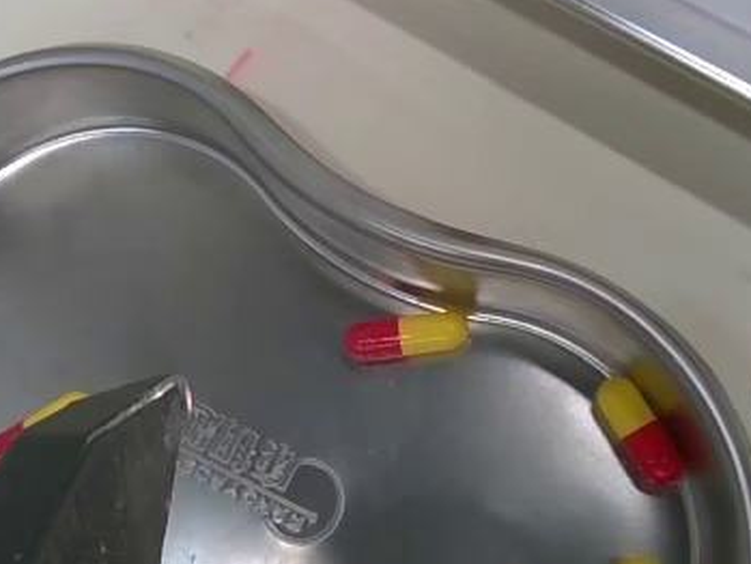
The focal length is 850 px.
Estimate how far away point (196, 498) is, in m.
0.158
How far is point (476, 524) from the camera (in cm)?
14.9
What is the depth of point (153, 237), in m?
0.174
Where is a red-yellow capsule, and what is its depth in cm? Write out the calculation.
Position in the image: (644, 440)
Endpoints: (605, 381), (673, 483)
Size in the image = √((673 - 605)² + (483 - 381)²) = 123 px
Physical size ≈ 2.0 cm
Depth = focal length · physical size / size in the image = 850 · 2.0 / 123 = 13.8 cm
